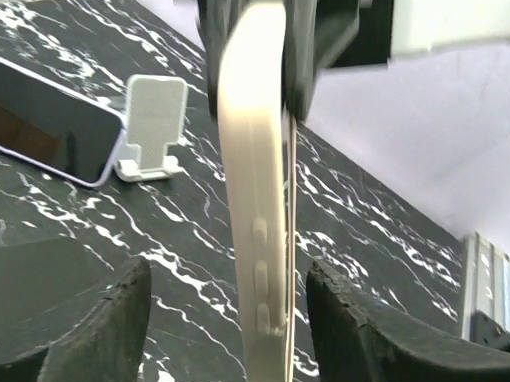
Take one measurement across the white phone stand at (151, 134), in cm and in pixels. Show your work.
True span ~ 10.4 cm
Endpoints: (148, 179), (155, 76)
Apparent span = sqrt((155 - 148)**2 + (179 - 76)**2) = 103 px
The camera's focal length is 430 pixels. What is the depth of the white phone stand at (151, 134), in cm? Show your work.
Depth = focal length * true span / apparent span = 430 * 10.4 / 103 = 43.4 cm
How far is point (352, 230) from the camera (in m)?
0.562
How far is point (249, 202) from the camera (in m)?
0.092
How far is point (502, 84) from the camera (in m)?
0.582
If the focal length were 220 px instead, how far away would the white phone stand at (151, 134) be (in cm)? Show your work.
Depth = focal length * true span / apparent span = 220 * 10.4 / 103 = 22.2 cm
